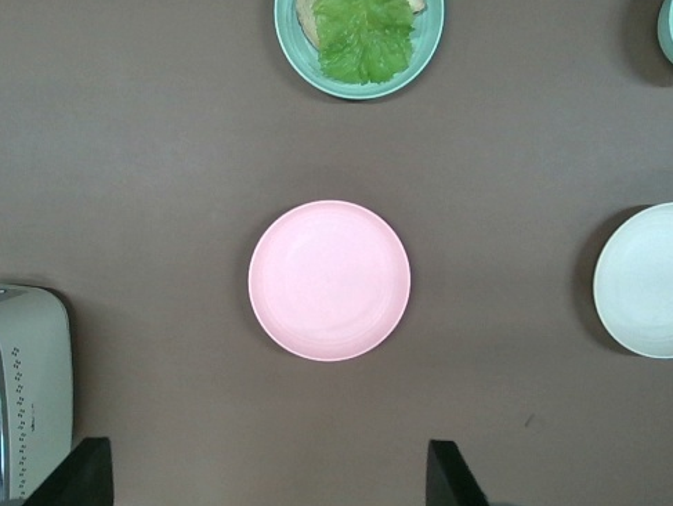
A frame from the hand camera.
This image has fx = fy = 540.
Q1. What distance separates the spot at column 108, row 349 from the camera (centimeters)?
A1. 67.0 centimeters

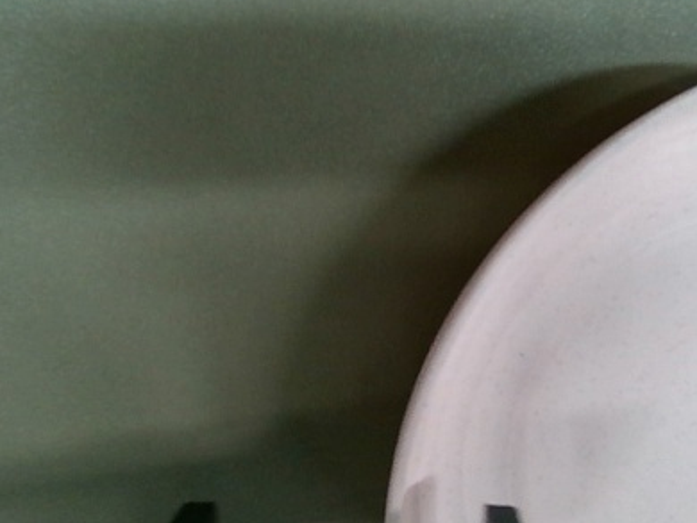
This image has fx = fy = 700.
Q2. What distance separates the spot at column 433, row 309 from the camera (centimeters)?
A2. 16.4 centimeters

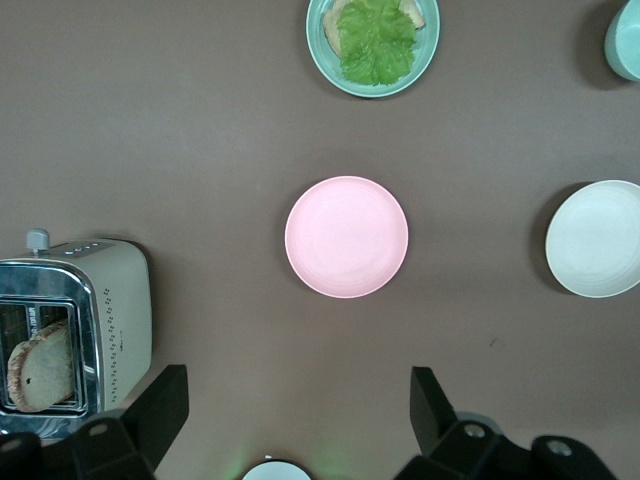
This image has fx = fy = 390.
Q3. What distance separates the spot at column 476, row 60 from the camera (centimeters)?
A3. 60.6 centimeters

